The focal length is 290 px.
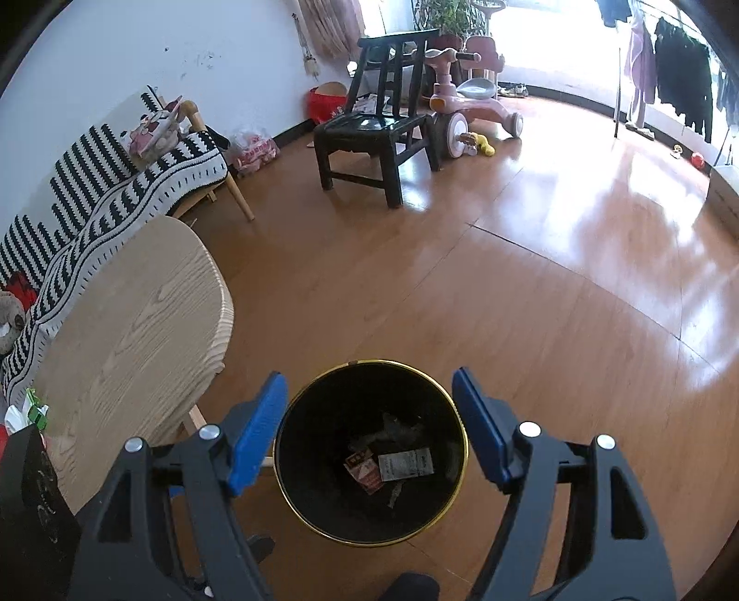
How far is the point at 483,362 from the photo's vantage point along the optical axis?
0.591 meters

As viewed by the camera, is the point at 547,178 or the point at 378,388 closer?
the point at 378,388

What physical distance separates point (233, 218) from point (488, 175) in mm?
1219

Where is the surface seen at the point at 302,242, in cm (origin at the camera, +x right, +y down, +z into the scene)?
(-25.0, -22.3, 99.8)

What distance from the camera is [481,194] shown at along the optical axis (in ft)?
3.142

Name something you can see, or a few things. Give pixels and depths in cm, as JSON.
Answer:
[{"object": "round black gold-rimmed bin", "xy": [295, 462], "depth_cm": 34.7}, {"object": "glossy brown wooden floor", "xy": [531, 300], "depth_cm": 65.3}, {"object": "light wood-grain table", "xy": [138, 333], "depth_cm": 24.2}, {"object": "black wooden chair", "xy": [374, 138], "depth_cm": 84.3}]

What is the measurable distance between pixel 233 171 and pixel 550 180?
183.1 cm

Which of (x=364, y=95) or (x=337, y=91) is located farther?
(x=364, y=95)

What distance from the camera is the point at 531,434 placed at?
0.219 feet

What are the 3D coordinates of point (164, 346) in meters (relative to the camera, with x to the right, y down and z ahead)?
(-0.200, 0.042, 0.219)

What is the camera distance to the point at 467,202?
3.080 ft

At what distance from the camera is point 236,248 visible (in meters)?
1.095

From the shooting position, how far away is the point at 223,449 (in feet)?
0.222

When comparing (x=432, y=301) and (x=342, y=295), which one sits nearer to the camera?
(x=432, y=301)

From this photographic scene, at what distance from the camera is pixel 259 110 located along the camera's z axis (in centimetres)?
150.8

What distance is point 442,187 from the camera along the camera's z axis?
102.9 cm

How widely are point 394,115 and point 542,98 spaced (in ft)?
6.804

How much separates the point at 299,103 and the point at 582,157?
1921 mm
